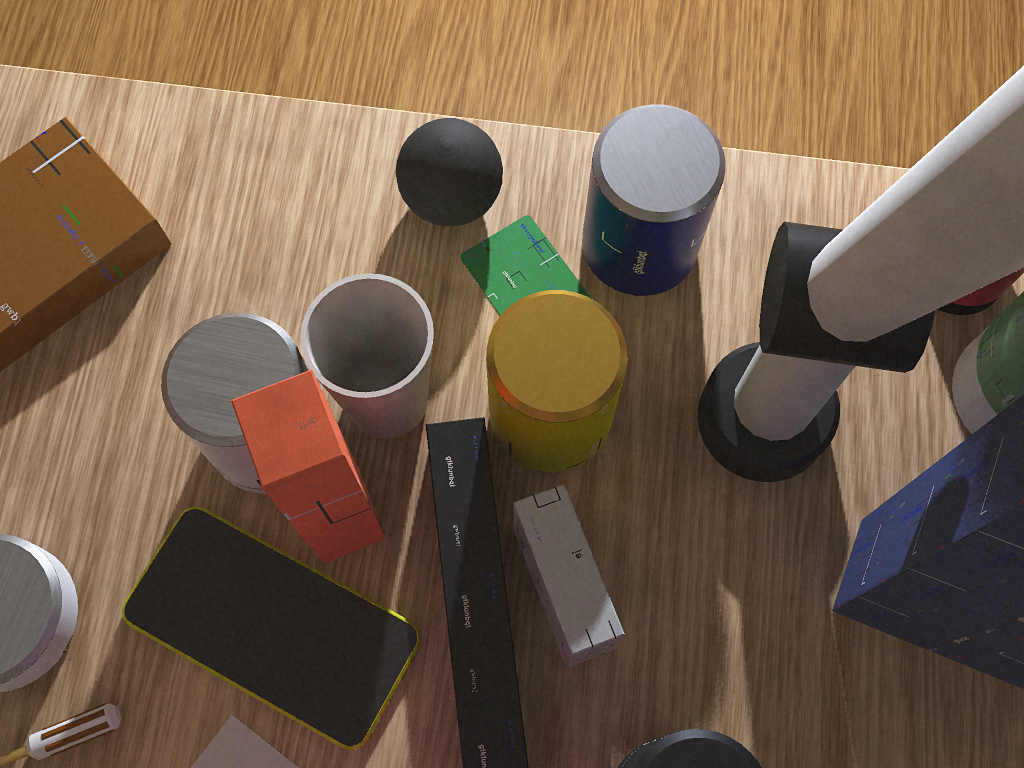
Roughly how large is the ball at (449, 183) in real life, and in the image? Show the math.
Physical size ≈ 6.5 cm
Opposite edges: (449, 118), (449, 226)
Size in pixels = 226 − 118 = 108 px
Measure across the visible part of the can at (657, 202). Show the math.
Physical size ≈ 7.1 cm
Opposite edges: (589, 180), (709, 219)
Size in pixels = √((709 − 589)² + (219 − 180)²) = 126 px
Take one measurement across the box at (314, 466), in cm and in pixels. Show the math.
Physical size ≈ 4.1 cm
Opposite edges: (262, 488), (350, 452)
Size in pixels = √((350 − 262)² + (488 − 452)²) = 95 px
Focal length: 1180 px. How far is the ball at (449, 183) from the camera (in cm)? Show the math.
Depth = focal length × physical size / size in pixels = 1180 × 6.5 / 108 = 71.0 cm
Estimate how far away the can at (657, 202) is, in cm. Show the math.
Depth = focal length × physical size / size in pixels = 1180 × 7.1 / 126 = 66.5 cm
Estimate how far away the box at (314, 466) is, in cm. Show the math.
Depth = focal length × physical size / size in pixels = 1180 × 4.1 / 95 = 50.9 cm
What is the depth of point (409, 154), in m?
0.711
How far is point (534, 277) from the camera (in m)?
0.747
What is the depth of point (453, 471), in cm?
66.4
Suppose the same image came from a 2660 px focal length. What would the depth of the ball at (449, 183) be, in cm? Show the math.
Depth = focal length × physical size / size in pixels = 2660 × 6.5 / 108 = 160.1 cm
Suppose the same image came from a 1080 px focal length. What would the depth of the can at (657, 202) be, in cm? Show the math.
Depth = focal length × physical size / size in pixels = 1080 × 7.1 / 126 = 60.9 cm
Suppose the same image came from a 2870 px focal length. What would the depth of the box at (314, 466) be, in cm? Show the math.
Depth = focal length × physical size / size in pixels = 2870 × 4.1 / 95 = 123.9 cm
